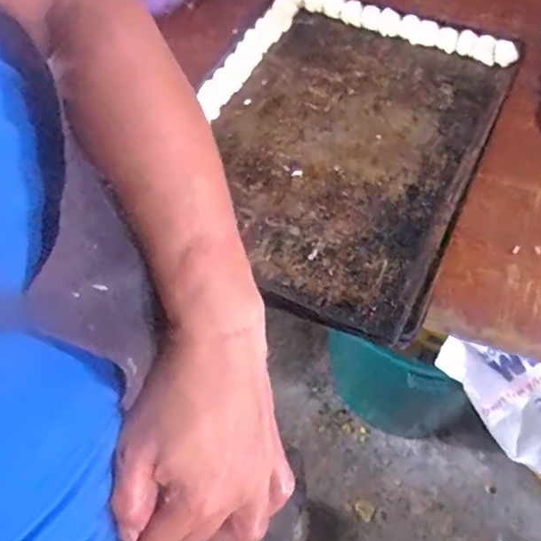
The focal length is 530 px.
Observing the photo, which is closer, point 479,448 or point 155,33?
point 155,33

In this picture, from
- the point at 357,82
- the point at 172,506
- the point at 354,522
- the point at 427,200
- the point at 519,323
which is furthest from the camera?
the point at 354,522

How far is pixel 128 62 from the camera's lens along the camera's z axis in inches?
11.62

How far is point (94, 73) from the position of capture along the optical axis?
29.4 cm

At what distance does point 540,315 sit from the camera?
0.482m

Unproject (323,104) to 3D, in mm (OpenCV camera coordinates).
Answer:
(64, -196, 618)

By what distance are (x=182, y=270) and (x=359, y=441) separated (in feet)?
3.413

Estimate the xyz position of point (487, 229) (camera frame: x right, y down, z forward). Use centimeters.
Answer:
(22.6, -4.3, 53.3)

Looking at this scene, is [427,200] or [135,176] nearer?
[135,176]

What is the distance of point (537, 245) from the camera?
519mm

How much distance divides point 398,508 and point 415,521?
4.2cm

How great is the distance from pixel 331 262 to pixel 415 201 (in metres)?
0.113

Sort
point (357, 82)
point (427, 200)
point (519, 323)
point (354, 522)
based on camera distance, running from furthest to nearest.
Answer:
point (354, 522) → point (357, 82) → point (427, 200) → point (519, 323)

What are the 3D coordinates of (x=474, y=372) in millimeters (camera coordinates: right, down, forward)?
(283, 142, 716)

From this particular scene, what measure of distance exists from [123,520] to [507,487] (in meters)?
1.070

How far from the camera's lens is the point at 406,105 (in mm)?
606

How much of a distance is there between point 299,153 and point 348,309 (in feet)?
0.656

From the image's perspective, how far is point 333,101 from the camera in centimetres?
62.0

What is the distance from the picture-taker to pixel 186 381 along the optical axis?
0.911ft

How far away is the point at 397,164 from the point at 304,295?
7.62 inches

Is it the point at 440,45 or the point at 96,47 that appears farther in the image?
the point at 440,45

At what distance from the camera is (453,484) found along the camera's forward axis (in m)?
1.155

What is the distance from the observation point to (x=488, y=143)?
0.553m
